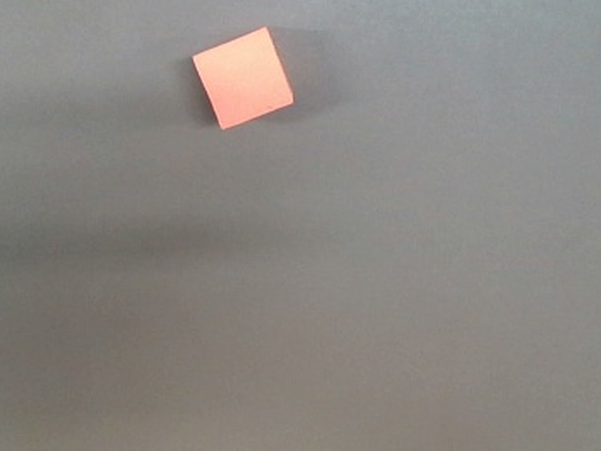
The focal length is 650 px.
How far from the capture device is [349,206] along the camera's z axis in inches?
23.12

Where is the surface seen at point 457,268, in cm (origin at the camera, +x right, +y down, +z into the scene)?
(14.4, 4.0, 60.6)

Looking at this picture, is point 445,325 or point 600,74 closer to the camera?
point 600,74

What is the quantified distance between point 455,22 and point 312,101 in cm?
13.2

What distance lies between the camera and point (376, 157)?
1.885ft

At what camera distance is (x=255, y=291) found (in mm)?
610

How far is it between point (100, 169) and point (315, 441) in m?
0.345

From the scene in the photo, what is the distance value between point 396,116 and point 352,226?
0.340ft

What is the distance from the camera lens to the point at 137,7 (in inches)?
21.03

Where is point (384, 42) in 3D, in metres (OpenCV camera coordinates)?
(0.069, -0.150, 0.546)

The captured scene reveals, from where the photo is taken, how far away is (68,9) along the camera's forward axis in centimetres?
53.3

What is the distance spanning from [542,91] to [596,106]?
4.9cm

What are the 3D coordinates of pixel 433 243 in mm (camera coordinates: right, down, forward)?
(120, 17, 598)

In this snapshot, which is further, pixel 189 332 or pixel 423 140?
pixel 189 332

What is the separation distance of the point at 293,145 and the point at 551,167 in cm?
22.6

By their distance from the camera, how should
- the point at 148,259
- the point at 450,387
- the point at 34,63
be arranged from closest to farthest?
1. the point at 34,63
2. the point at 148,259
3. the point at 450,387

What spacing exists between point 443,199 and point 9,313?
42.3 cm

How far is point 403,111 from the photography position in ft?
1.846

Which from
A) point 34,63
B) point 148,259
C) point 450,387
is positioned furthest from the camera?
point 450,387

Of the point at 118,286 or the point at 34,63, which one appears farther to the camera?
the point at 118,286

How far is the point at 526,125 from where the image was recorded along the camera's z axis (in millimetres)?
567

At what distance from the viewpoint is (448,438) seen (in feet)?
2.174

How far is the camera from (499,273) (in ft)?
1.995
